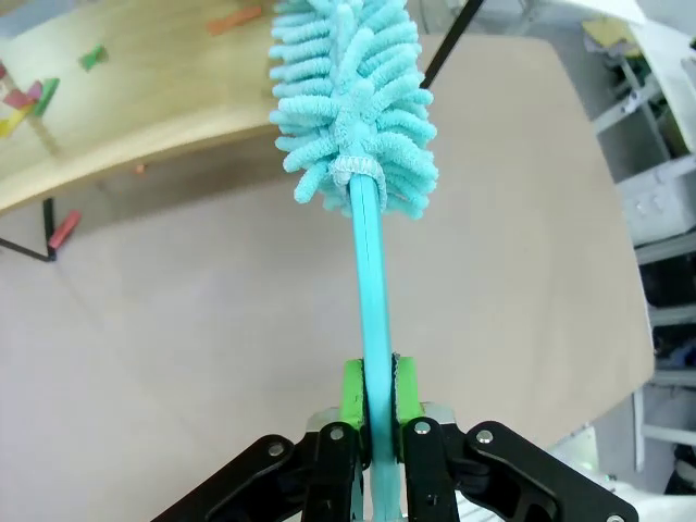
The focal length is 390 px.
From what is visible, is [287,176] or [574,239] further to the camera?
[574,239]

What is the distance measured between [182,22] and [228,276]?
26.3 centimetres

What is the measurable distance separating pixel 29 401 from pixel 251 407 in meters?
0.286

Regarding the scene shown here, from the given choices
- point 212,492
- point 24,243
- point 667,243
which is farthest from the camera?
point 667,243

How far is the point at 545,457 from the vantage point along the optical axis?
3.37 inches

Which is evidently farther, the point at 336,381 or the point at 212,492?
the point at 336,381

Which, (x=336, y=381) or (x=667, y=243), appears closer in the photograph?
(x=336, y=381)

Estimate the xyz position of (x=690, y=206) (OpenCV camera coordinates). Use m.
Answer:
(1.481, -0.269, 1.254)

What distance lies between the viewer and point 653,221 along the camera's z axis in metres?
1.336

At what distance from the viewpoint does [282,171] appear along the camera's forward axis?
440 millimetres

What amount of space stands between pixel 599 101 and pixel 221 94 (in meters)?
2.271

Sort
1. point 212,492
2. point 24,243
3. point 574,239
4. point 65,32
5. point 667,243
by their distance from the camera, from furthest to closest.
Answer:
point 667,243, point 574,239, point 24,243, point 65,32, point 212,492

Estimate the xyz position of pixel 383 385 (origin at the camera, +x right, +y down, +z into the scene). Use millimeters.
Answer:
(10, 38, 124)

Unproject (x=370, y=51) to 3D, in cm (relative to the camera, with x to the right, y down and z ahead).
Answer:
(0.7, -8.1, 13.3)

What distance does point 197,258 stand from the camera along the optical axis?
0.408m

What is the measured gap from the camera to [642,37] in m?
1.017

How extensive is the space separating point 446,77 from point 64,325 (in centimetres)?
58.7

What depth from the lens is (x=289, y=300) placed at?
16.57 inches

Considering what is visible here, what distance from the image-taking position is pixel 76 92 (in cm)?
24.9

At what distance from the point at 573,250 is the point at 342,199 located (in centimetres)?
48.0

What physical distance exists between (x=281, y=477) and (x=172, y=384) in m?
0.344

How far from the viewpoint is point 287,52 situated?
0.136m

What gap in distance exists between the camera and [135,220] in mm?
400
